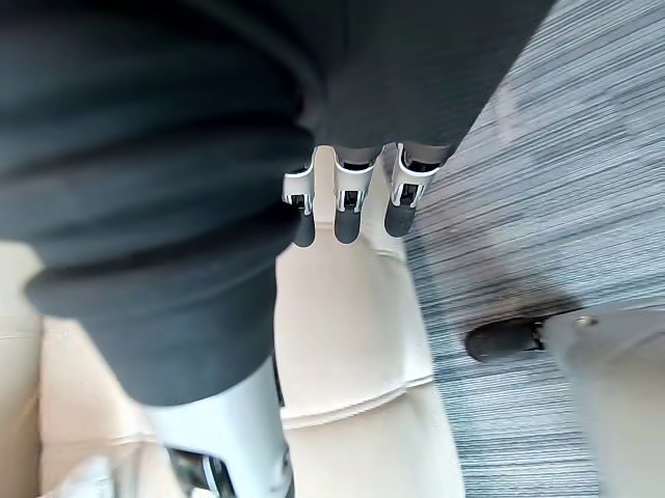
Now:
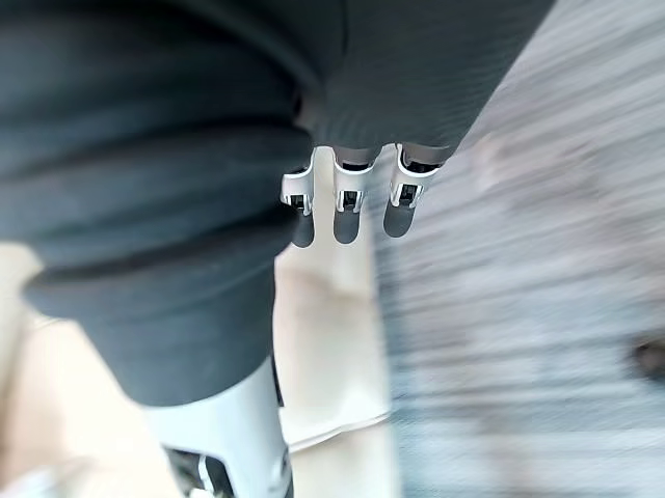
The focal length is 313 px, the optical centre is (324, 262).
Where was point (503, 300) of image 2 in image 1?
[539, 250]
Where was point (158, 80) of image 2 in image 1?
on the gripper
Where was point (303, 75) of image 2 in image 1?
on the gripper
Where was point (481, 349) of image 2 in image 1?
[522, 301]
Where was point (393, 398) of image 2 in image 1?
[434, 359]
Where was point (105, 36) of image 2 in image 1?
on the gripper
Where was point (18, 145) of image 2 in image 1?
on the gripper
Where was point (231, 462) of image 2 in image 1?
on the gripper
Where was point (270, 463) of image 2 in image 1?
on the gripper
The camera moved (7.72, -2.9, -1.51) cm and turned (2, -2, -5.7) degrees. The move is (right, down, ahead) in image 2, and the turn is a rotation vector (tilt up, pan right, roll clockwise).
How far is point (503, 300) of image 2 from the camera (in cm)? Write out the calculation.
Same point in image 1: (539, 250)
Lens distortion: small
Without the rotation = (539, 250) rotated by (-2, 2, 5.7) degrees = (555, 283)
Parallax in x = 555 - 503 = 52 px
Pixels from centre = 555 - 324 = 231 px
Depth = (focal length * move right - pixels from centre * move ahead) / parallax = (313 * 7.72 - 231 * (-1.51)) / 52 = (2416.36 - (-348.81)) / 52 = 2765.17 / 52 = 53.2 cm
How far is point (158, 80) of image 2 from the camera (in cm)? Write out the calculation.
Same point in image 1: it moves with the camera, so can't triangulate
Depth ≈ 3.8 cm
